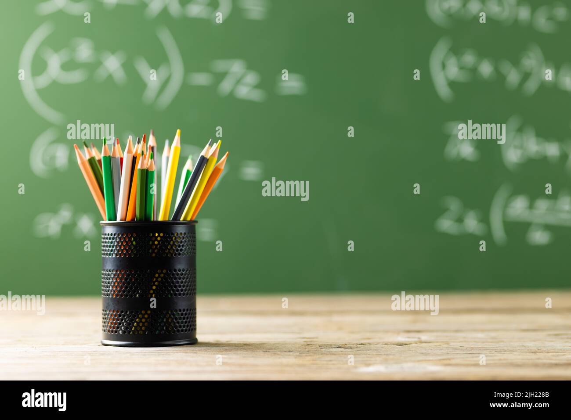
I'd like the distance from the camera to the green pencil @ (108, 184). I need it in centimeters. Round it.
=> 77 centimeters.
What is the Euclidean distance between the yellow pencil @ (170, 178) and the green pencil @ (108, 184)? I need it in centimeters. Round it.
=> 5 centimeters.
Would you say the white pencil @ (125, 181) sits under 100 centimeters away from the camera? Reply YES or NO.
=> YES.
